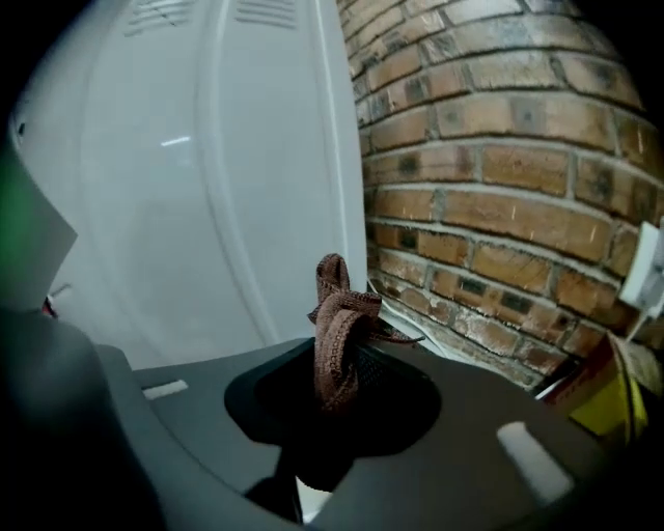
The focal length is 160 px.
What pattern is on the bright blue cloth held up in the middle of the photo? The cloth is brown, not blue.
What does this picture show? A gripper's view of a twisted piece of brown fabric, with a pale panel and a brick wall behind it.
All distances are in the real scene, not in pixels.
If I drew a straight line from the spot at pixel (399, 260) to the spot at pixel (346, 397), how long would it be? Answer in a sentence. In the real scene, the spot at pixel (399, 260) and the spot at pixel (346, 397) are separated by 0.264 metres, point to point.
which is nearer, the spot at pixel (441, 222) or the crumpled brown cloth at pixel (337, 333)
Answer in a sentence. Of the spot at pixel (441, 222) and the crumpled brown cloth at pixel (337, 333), the one in front from the camera's view is the crumpled brown cloth at pixel (337, 333).
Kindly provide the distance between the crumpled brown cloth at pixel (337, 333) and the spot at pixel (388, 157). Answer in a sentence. The vector from the crumpled brown cloth at pixel (337, 333) to the spot at pixel (388, 157) has a length of 0.291 metres.
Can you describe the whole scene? A dark grey gripper with a black opening fills the bottom of the view, and a twisted brown textile stands up from it. Behind it, a smooth whitish panel with slotted vents takes up the left, and a brick wall takes up the right. A white fitting on the wall and a partly yellow box are at the right edge.
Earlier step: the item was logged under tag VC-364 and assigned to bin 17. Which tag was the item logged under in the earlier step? The item was logged under tag VC-364.
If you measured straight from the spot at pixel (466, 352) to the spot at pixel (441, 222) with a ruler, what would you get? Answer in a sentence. The spot at pixel (466, 352) and the spot at pixel (441, 222) are 0.242 metres apart.
